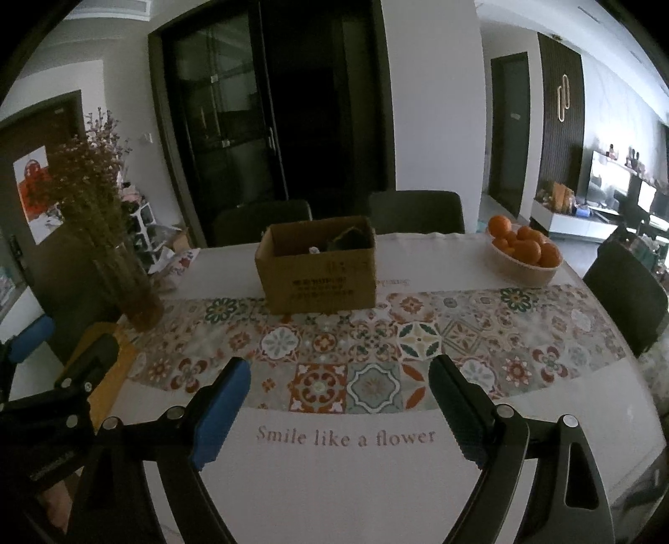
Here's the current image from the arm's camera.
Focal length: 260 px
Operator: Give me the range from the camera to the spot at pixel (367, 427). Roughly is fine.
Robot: 36 cm
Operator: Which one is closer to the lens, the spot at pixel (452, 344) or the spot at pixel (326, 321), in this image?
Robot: The spot at pixel (452, 344)
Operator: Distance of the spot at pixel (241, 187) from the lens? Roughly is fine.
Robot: 168 cm
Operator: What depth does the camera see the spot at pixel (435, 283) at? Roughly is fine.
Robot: 61 cm
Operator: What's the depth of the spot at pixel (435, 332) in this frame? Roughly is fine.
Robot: 49 cm
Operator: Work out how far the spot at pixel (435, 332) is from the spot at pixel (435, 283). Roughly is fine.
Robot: 16 cm
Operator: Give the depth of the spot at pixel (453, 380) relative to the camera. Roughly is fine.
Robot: 9 cm
